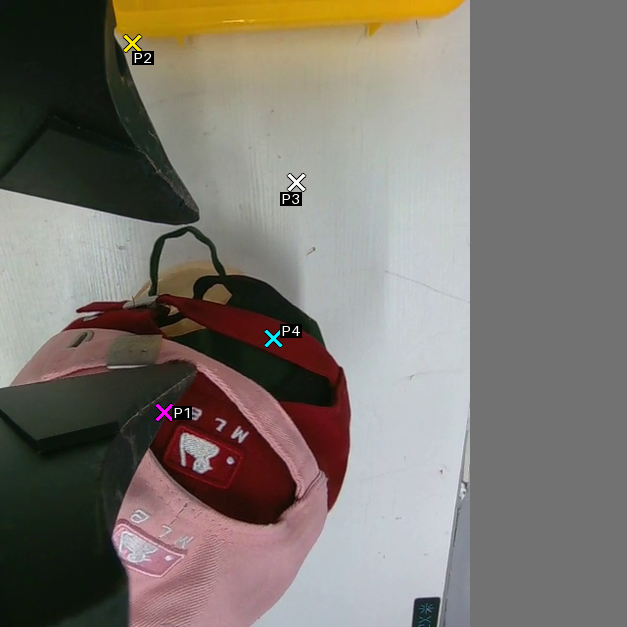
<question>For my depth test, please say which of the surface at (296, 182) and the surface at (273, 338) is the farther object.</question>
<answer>The surface at (296, 182)</answer>
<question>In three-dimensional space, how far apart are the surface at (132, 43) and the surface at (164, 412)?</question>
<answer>12.7 in</answer>
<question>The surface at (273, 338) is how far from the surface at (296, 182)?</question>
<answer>8.3 in</answer>
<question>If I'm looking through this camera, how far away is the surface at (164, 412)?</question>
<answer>4.2 in</answer>
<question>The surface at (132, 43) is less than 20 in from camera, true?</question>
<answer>Yes</answer>
